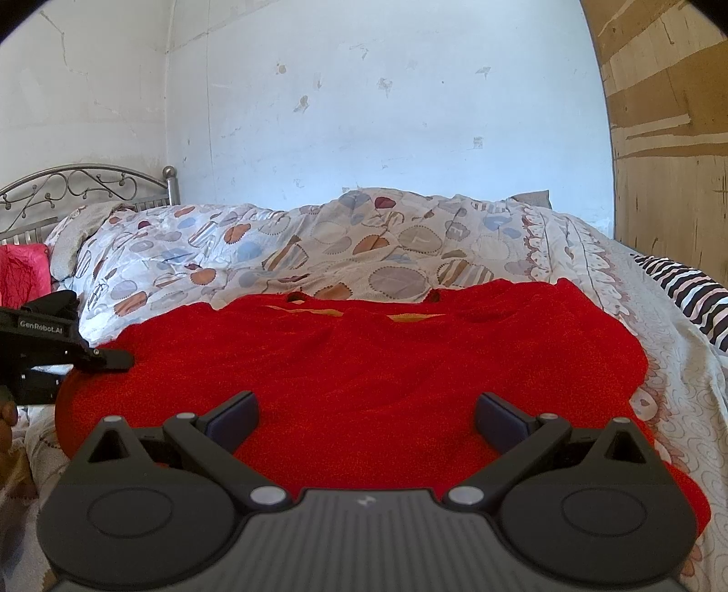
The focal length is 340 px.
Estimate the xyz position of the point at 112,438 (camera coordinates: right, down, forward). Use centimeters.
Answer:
(-6.8, 3.2, 6.6)

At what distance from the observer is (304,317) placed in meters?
0.273

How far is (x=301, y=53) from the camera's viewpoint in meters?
1.245

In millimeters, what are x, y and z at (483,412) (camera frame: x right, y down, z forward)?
(44, 36, 119)

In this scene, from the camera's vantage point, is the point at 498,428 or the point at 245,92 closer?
the point at 498,428

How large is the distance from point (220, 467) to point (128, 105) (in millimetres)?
2178

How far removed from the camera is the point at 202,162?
1.607 meters

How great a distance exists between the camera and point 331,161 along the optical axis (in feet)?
4.667

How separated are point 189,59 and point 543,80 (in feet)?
6.365

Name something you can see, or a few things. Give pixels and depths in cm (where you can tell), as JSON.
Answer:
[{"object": "metal headboard", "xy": [68, 191]}, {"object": "pink cloth", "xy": [23, 273]}, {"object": "wooden panel", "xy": [669, 137]}, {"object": "red knitted garment", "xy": [364, 364]}, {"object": "patterned duvet", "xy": [373, 246], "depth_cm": 52.1}]

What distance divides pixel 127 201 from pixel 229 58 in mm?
964

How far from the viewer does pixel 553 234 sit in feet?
1.572

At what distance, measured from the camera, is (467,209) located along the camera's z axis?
2.016ft

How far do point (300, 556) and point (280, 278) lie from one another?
17.65 inches

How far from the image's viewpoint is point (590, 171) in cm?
109.3

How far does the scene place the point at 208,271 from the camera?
1.845ft

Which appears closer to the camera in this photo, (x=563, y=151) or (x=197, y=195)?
(x=563, y=151)

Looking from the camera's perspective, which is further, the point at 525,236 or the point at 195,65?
the point at 195,65
